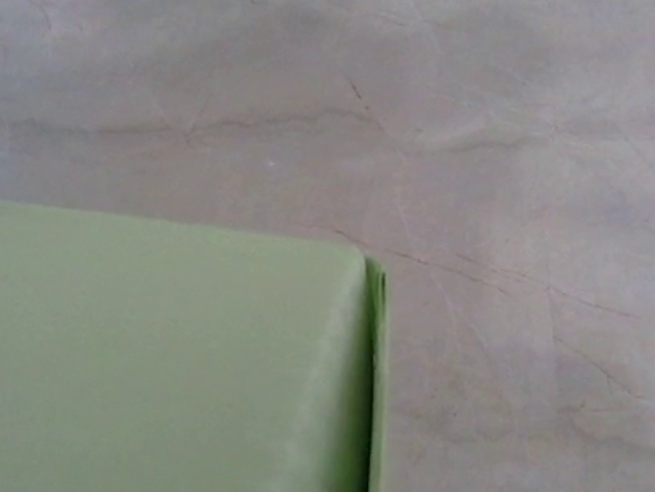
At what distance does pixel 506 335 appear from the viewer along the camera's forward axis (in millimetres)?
173

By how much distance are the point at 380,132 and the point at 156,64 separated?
0.112m

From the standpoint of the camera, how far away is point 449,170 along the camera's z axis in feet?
0.725

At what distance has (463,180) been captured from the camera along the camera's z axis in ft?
0.712

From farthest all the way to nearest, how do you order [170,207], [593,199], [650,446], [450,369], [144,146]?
[144,146], [170,207], [593,199], [450,369], [650,446]

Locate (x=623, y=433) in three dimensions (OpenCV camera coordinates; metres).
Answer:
(0.075, 0.047, 0.150)

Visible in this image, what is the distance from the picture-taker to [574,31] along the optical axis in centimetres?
27.1

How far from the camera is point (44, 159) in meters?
0.251

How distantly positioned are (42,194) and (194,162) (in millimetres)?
56

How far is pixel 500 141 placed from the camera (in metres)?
0.228

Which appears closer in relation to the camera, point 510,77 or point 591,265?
point 591,265

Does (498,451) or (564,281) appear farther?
(564,281)

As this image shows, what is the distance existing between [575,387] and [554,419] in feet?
0.038

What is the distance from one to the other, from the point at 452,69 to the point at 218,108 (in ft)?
0.315

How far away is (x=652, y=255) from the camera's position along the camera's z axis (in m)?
0.186

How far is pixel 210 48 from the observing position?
0.953ft

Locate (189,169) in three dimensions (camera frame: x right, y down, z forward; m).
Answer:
(-0.050, -0.028, 0.237)
